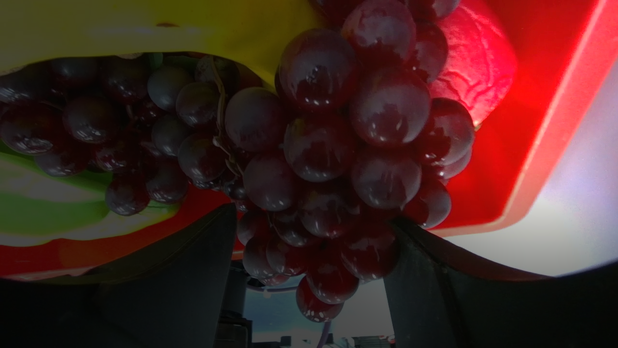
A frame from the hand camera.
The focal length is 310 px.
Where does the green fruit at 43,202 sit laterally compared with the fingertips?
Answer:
left 13.4 cm
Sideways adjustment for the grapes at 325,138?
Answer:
right 0.7 cm
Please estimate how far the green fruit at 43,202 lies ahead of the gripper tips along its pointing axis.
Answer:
about 0.6 cm
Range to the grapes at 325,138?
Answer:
about 8.8 cm
